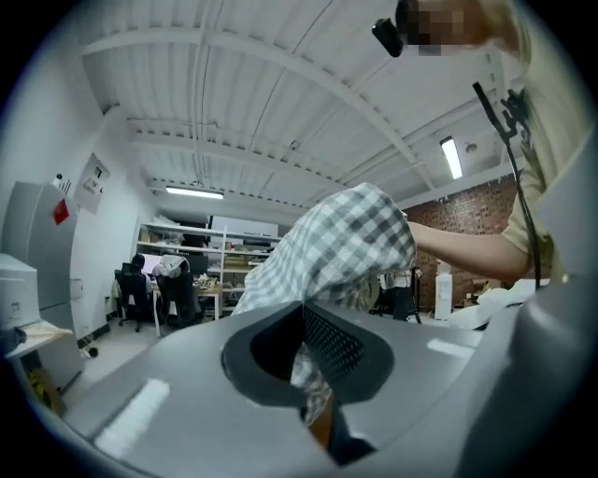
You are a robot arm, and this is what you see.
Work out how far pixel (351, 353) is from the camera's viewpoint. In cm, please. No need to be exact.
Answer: 7 cm.
